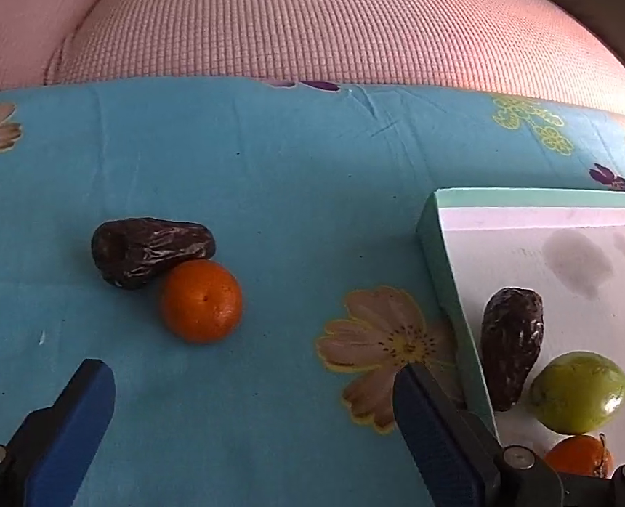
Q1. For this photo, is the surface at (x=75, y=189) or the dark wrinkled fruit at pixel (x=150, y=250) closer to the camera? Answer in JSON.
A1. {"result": "dark wrinkled fruit at pixel (x=150, y=250)"}

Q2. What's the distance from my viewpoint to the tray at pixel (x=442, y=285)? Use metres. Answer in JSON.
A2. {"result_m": 0.210}

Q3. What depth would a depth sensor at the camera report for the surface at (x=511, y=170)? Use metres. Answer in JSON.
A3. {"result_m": 0.292}

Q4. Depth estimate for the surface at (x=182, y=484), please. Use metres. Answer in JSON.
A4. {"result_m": 0.152}

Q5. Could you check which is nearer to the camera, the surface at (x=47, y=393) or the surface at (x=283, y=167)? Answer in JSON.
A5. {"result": "surface at (x=47, y=393)"}

